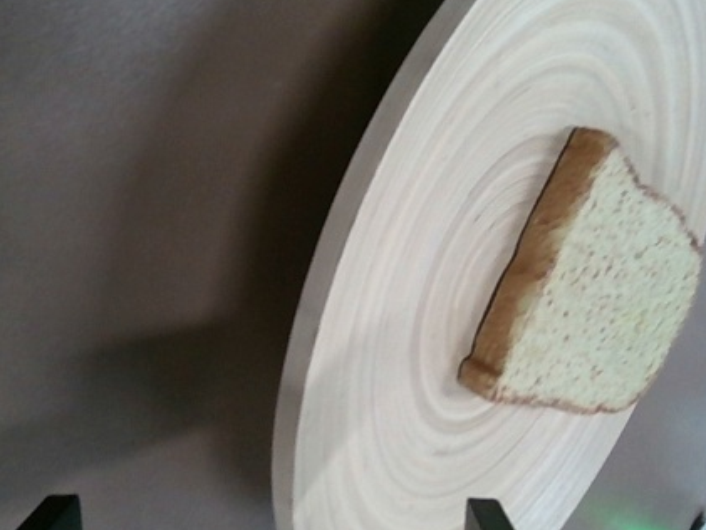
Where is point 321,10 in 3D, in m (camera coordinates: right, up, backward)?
(-0.009, 0.071, -0.183)

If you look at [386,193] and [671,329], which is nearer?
[386,193]

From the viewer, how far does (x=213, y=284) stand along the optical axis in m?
0.185

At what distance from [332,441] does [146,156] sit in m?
0.099

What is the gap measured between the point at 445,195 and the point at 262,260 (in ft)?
0.218

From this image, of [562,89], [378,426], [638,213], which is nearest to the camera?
[378,426]

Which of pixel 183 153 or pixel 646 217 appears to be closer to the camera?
pixel 183 153

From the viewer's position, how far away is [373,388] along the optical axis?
22.3 centimetres

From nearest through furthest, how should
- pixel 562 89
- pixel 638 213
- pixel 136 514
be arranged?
pixel 136 514
pixel 562 89
pixel 638 213

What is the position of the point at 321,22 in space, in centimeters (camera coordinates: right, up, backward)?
(-0.9, 6.8, -18.5)

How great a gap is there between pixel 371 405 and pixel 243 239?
7.7 cm

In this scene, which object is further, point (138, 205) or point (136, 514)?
point (136, 514)

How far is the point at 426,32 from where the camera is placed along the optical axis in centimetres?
15.9

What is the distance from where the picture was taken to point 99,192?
0.495 ft

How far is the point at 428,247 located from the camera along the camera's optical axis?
22.5 centimetres

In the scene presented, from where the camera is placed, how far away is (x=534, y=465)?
0.342 m

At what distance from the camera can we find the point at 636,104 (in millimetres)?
299

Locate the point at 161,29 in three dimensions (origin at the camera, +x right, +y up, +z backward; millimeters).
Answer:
(-45, 55, -150)

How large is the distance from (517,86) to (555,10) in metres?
0.025

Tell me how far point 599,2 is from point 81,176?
0.185m

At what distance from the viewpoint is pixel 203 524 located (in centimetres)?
21.4

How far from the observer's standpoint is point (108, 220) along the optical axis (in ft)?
0.507

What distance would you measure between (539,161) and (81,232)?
185 mm
